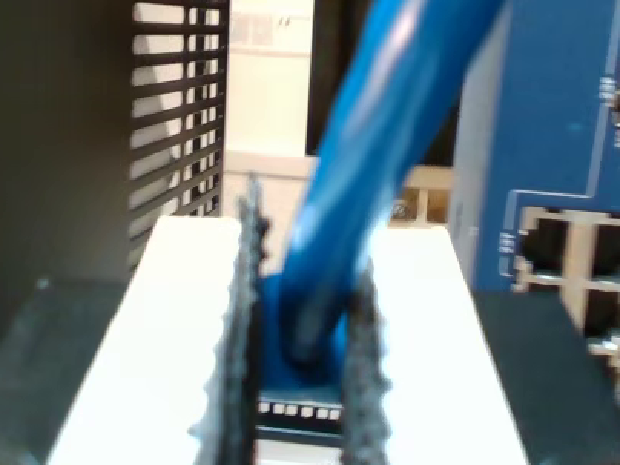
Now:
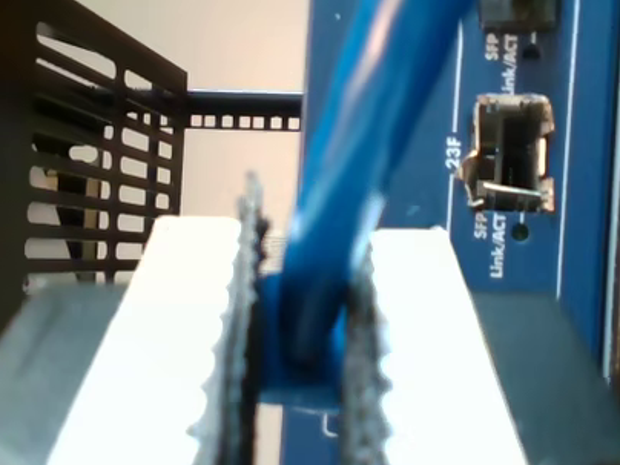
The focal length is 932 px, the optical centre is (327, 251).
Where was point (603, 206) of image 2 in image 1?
out of view
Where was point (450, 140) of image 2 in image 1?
[603, 79]
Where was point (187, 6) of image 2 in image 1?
out of view
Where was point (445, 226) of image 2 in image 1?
[598, 138]
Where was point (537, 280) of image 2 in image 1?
out of view
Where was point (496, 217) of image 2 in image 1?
out of view
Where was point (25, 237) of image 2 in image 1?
[129, 67]
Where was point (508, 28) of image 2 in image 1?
out of view
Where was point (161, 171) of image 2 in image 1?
out of view
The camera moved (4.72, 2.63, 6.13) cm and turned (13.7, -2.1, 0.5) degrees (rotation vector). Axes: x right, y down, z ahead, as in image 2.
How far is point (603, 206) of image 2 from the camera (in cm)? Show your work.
In image 1: out of view, so can't triangulate
Depth by eye ≈ 12.9 cm
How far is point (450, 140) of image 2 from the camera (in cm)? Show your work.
In image 1: (603, 79)
Lens distortion: small
With the camera's turn undone = (603, 79) rotated by (-13.7, 2.1, -0.5) degrees = (636, 301)
Shift in x = 636 - 450 = 186 px
Pixels from centre = 636 - 327 = 309 px
Depth = (focal length × move right - pixels from centre × move ahead) / shift = (932 × 4.72 - 309 × 6.13) / 186 = (4399.04 - 1894.17) / 186 = 2504.87 / 186 = 13.5 cm
